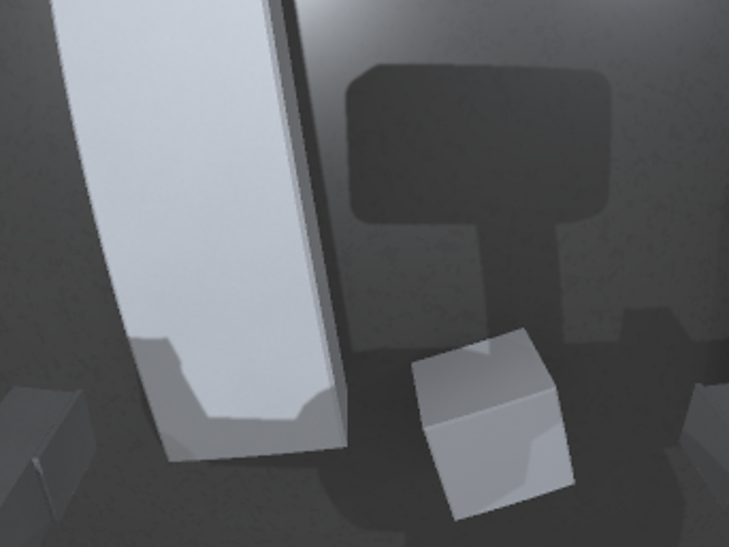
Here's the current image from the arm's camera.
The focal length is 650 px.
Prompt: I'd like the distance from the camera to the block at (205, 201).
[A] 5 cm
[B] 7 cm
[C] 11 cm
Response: C

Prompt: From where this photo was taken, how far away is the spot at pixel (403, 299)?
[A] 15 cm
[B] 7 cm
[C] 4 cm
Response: A

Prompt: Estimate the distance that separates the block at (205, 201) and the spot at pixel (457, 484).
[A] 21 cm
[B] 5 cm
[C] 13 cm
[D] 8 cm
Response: D

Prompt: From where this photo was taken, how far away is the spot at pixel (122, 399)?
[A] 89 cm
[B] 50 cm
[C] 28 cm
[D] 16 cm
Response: D

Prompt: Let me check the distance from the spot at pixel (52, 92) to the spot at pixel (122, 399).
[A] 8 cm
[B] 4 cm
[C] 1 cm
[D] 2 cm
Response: A

